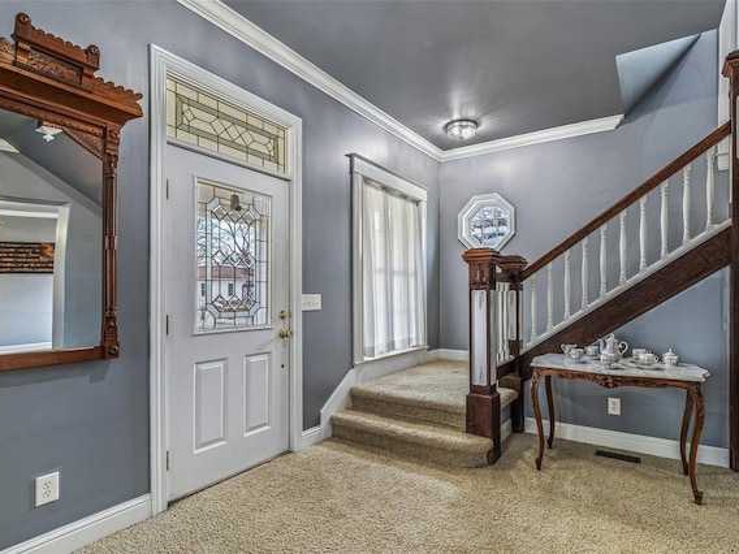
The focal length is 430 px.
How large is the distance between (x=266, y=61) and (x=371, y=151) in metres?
1.32

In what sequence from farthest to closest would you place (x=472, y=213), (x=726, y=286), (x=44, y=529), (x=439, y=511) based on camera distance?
(x=472, y=213)
(x=726, y=286)
(x=439, y=511)
(x=44, y=529)

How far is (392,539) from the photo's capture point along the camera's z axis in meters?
2.10

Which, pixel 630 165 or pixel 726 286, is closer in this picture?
pixel 726 286

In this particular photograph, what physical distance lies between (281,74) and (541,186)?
9.60 ft

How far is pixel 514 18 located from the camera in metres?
2.68

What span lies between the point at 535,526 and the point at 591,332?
1.63 m

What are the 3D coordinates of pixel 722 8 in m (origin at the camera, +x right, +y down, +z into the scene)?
(2.18, -1.66, 2.60)

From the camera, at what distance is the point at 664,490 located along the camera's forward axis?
252 cm

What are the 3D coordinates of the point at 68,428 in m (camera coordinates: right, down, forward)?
(-1.38, 0.70, 2.05)

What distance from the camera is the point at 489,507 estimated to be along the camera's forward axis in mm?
2372

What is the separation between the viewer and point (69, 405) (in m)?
2.05

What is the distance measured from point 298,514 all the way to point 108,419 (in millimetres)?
1082

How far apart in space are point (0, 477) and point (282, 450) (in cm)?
165

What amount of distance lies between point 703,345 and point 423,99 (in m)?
2.87

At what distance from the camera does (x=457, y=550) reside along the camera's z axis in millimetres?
1990

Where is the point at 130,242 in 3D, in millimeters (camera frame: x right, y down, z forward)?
(-1230, -178, 2291)

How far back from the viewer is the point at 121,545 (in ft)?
6.85

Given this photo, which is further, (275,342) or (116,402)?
(275,342)

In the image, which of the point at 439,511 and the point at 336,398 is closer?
the point at 439,511

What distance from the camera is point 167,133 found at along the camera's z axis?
2459 mm

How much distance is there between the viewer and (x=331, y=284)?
3.58 m

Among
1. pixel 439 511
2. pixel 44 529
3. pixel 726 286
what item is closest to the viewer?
pixel 44 529
